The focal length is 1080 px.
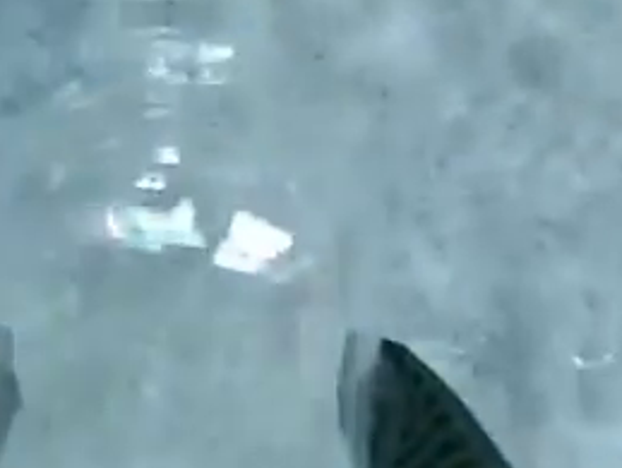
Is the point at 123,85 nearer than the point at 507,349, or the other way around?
the point at 123,85

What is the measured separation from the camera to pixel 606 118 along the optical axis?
159 millimetres

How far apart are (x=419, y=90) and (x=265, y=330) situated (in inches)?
1.71

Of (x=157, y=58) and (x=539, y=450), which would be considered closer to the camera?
(x=157, y=58)

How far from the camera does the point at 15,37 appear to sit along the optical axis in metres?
0.145

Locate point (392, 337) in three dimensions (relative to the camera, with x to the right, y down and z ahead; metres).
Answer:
(0.012, 0.016, 0.169)

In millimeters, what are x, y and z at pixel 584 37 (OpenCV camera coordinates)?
(38, -28, 154)

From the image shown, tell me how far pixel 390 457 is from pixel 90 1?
0.248 feet

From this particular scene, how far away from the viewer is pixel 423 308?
16.8 cm

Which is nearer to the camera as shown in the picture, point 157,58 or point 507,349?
point 157,58

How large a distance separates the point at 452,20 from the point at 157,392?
72mm

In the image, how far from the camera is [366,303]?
166mm

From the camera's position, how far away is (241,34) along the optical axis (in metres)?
0.149

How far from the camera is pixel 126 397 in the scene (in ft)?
0.553

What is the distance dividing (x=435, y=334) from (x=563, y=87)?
42mm

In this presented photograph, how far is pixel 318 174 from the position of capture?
158 millimetres

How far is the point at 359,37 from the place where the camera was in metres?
0.151
